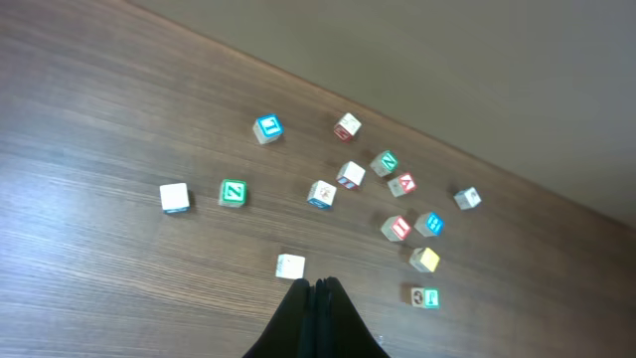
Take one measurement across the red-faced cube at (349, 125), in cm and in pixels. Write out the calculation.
True size: about 4.1 cm
Edge pixels: (338, 136), (356, 119)
Size in the image = sqrt((356 - 338)^2 + (136 - 119)^2) = 25 px
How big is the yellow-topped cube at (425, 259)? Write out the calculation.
True size: about 4.2 cm
Edge pixels: (412, 253), (436, 265)
Size in the image = sqrt((436 - 412)^2 + (265 - 253)^2) = 27 px
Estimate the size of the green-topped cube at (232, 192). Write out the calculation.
True size: about 3.5 cm
Edge pixels: (219, 191), (246, 195)
Size in the image = sqrt((246 - 219)^2 + (195 - 191)^2) = 27 px
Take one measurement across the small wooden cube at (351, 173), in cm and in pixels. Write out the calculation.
True size: about 3.8 cm
Edge pixels: (344, 185), (357, 165)
Size in the image = sqrt((357 - 344)^2 + (185 - 165)^2) = 24 px
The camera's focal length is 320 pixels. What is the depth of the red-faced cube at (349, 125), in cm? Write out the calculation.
Distance = focal length * true size / size in the image = 320 * 4.1 / 25 = 52.5 cm
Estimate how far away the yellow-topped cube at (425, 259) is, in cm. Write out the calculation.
Distance = focal length * true size / size in the image = 320 * 4.2 / 27 = 49.8 cm
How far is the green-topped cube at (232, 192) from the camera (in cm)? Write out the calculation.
Distance = focal length * true size / size in the image = 320 * 3.5 / 27 = 41.5 cm
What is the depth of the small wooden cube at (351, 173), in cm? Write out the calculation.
Distance = focal length * true size / size in the image = 320 * 3.8 / 24 = 50.7 cm
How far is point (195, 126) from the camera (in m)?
0.462
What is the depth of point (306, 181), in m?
0.508
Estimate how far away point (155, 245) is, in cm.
40.0
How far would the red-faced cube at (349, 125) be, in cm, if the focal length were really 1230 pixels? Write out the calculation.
Distance = focal length * true size / size in the image = 1230 * 4.1 / 25 = 201.7 cm
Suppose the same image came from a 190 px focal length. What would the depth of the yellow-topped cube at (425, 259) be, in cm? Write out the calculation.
Distance = focal length * true size / size in the image = 190 * 4.2 / 27 = 29.6 cm
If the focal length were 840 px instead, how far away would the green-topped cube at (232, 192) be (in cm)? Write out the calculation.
Distance = focal length * true size / size in the image = 840 * 3.5 / 27 = 108.9 cm
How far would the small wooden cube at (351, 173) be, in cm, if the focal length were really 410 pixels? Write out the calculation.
Distance = focal length * true size / size in the image = 410 * 3.8 / 24 = 64.9 cm
